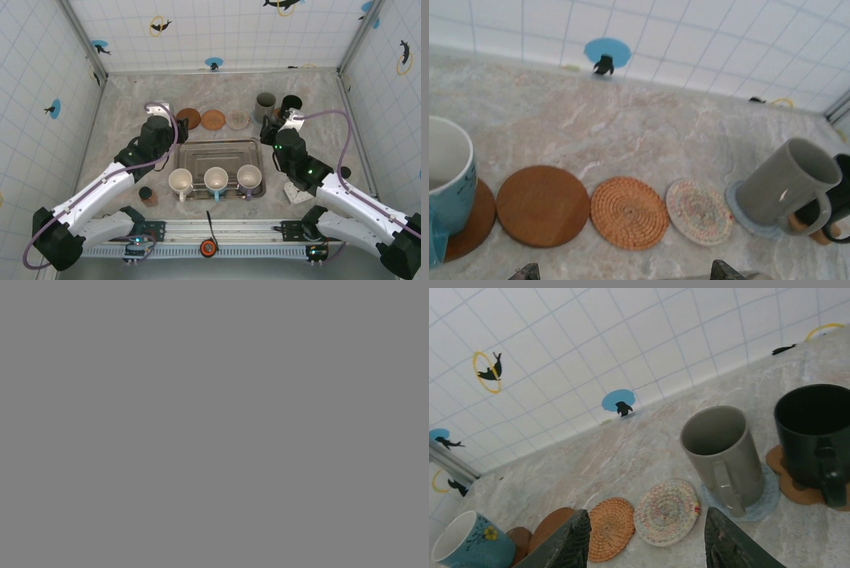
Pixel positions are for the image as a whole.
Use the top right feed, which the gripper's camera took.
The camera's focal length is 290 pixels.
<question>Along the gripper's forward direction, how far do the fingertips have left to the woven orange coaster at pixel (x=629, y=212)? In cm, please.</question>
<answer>24.6cm</answer>
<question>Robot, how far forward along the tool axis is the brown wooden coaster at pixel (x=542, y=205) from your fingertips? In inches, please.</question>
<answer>8.5in</answer>
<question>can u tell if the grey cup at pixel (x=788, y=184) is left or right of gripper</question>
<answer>right</answer>
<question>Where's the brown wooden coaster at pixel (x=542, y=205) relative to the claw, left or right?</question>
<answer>left</answer>
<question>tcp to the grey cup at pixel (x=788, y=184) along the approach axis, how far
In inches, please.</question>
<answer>9.9in</answer>
